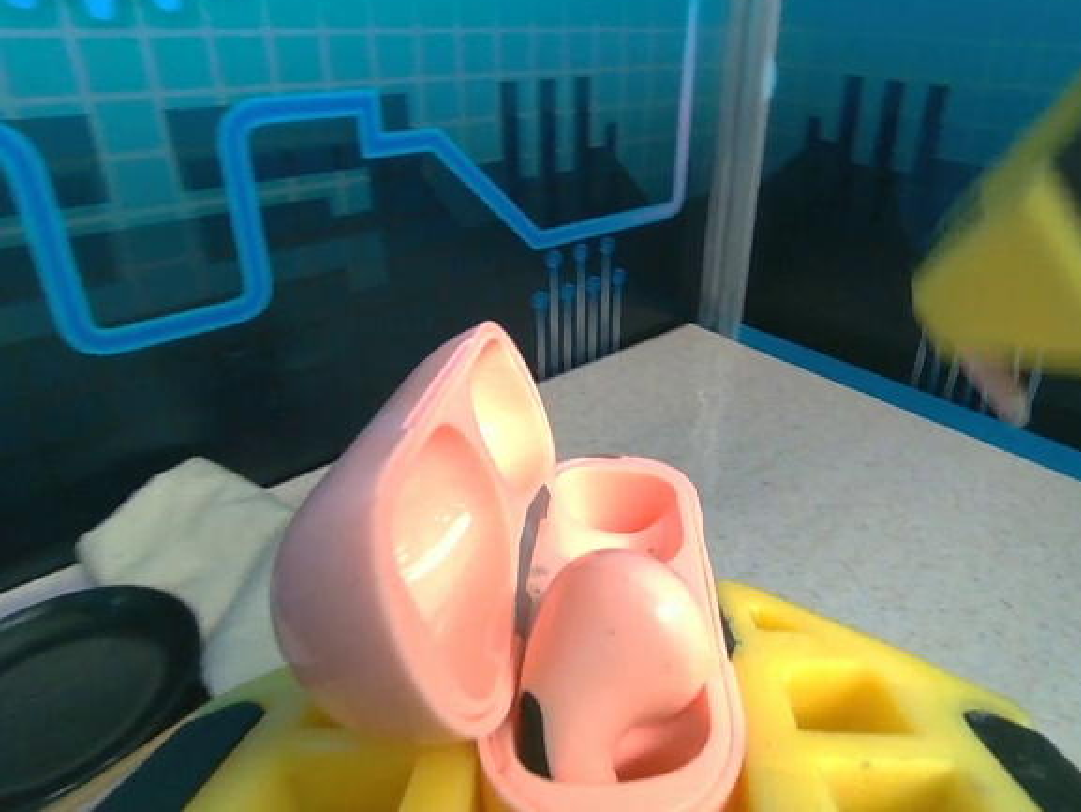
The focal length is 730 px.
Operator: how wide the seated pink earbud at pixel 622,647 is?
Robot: 12 millimetres
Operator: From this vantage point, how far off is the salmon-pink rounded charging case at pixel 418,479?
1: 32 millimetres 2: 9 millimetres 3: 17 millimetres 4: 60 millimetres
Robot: 4: 60 millimetres
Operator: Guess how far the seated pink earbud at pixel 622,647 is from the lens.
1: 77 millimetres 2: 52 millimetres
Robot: 2: 52 millimetres
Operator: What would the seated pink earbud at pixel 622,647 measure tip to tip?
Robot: 17 millimetres
